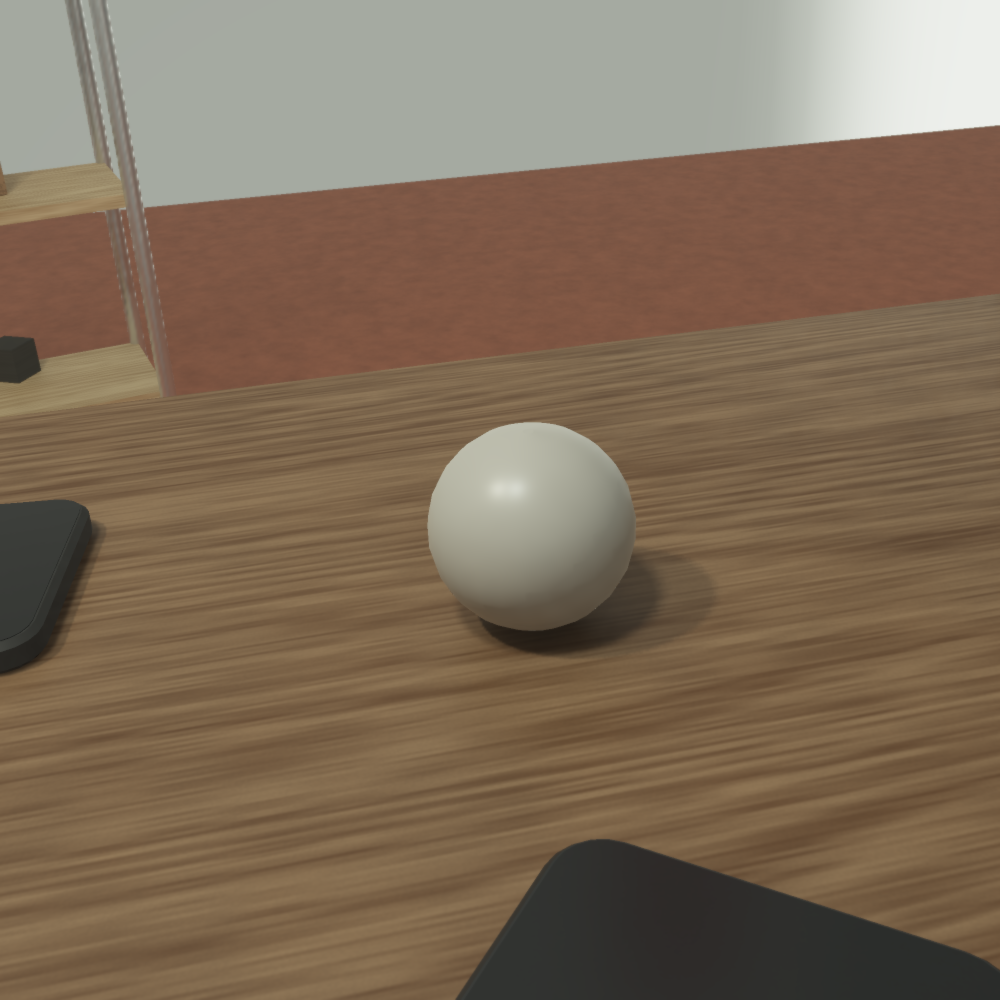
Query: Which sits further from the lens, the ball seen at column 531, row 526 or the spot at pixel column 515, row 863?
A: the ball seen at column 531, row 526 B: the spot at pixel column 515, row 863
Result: A: the ball seen at column 531, row 526
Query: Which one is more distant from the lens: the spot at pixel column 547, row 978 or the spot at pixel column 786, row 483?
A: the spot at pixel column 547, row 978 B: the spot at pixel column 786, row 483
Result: B: the spot at pixel column 786, row 483
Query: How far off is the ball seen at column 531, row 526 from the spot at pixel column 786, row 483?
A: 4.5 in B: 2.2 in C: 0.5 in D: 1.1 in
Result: A: 4.5 in
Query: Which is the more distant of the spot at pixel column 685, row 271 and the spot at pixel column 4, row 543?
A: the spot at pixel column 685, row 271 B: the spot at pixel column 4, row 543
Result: A: the spot at pixel column 685, row 271
